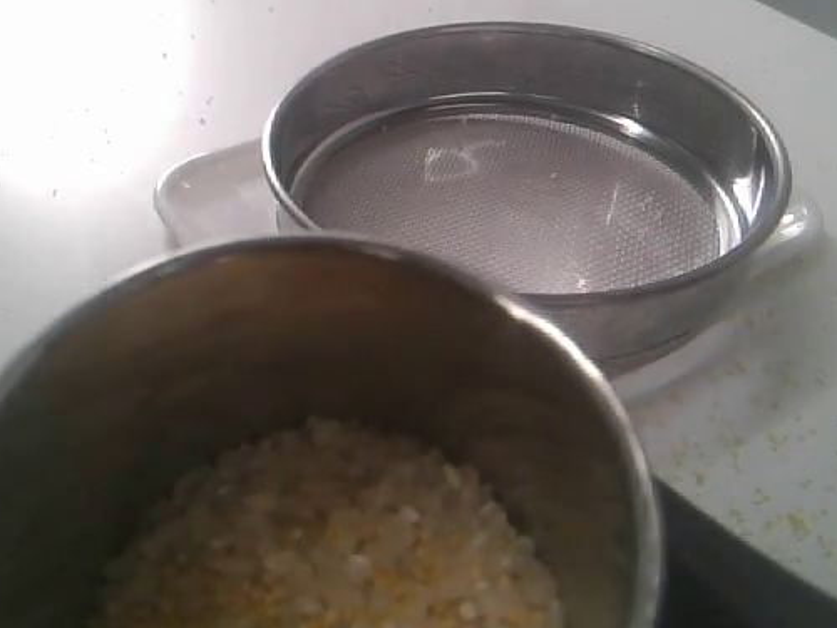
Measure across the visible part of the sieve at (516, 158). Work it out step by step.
Actual span ≈ 21.0 cm
Edge pixels: (314, 72), (749, 258)
Span in pixels = sqrt((749 - 314)^2 + (258 - 72)^2) = 473 px
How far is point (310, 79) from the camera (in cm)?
39.6
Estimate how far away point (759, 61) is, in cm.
50.0
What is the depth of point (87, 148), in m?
0.450
